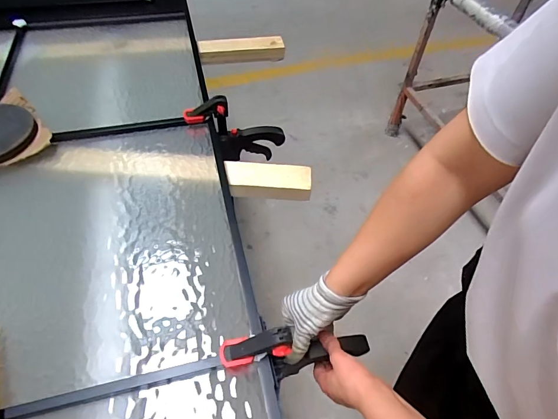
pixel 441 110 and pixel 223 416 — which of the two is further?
pixel 441 110

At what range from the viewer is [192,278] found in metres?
0.513

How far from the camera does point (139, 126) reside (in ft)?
2.283

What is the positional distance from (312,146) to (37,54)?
1.305 meters

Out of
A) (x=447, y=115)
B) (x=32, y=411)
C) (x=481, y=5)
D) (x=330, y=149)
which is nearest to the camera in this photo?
(x=32, y=411)

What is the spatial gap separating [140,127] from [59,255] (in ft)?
0.933

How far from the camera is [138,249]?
54.1cm

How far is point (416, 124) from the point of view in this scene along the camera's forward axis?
6.239 feet

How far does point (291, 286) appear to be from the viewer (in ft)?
4.886

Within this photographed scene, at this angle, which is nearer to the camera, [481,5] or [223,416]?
[223,416]

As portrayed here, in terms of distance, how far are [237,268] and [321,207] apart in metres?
1.131

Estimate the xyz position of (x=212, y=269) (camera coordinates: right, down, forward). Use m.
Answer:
(-0.097, 0.088, 0.524)

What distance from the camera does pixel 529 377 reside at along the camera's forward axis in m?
0.268

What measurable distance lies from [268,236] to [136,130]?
3.063ft

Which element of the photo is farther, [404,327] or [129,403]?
[404,327]

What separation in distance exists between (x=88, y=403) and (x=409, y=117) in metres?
1.845

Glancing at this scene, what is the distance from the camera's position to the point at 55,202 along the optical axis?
0.589 metres

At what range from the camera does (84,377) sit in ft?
1.421

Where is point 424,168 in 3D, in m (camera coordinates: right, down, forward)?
(0.138, -0.039, 0.343)

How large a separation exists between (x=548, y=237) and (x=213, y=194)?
1.544ft

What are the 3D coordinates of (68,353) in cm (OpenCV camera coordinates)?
(-26.1, 17.9, 44.8)

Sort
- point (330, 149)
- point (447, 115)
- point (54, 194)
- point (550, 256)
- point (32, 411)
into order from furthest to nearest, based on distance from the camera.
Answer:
point (447, 115)
point (330, 149)
point (54, 194)
point (32, 411)
point (550, 256)

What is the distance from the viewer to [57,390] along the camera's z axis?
421 millimetres
